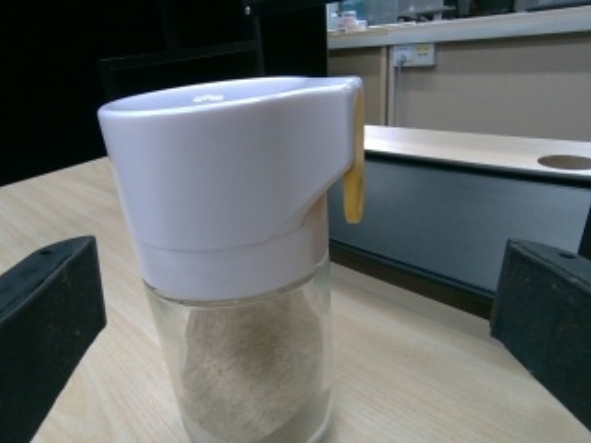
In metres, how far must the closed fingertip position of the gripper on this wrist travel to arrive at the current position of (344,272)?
0.142

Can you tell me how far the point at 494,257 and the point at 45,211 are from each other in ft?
1.380

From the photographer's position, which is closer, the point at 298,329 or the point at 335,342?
the point at 298,329

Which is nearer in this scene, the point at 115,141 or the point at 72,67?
the point at 115,141

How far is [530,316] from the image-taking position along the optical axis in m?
0.085

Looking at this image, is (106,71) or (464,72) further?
(464,72)

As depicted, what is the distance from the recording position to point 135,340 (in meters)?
0.212

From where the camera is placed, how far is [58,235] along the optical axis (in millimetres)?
348

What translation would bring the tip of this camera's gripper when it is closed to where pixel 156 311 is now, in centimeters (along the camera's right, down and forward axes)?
(-4.0, 2.0, 0.4)

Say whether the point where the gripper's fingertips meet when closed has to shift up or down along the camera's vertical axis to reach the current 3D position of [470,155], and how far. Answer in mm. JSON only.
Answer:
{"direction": "up", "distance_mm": 77}

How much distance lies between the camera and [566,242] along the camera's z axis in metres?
0.262

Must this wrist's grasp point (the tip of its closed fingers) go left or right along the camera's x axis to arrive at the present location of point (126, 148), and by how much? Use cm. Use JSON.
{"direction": "left", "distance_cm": 3.7}

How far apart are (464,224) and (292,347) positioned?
20.9cm

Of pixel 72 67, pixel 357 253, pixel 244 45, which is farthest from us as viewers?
pixel 72 67

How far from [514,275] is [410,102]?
1.687 metres

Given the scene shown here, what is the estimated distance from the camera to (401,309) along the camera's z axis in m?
0.216

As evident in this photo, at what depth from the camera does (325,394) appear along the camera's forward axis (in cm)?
13.9

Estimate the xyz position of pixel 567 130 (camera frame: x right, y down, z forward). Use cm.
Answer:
(87.0, -29.4, 137.2)

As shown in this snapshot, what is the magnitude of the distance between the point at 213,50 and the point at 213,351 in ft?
1.325

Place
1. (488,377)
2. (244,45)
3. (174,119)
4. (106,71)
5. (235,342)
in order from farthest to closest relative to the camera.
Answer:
1. (244,45)
2. (106,71)
3. (488,377)
4. (235,342)
5. (174,119)

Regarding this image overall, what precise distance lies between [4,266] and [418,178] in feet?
1.179

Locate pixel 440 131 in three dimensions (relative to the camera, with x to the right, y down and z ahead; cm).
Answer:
(18.8, -11.8, 54.6)

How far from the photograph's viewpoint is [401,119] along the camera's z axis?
5.596 feet

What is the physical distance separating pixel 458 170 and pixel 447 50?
1.298m

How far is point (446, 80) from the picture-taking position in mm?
1535

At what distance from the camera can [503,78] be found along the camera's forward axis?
1.420m

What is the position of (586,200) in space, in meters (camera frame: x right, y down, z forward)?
(0.213, -0.016, 0.316)
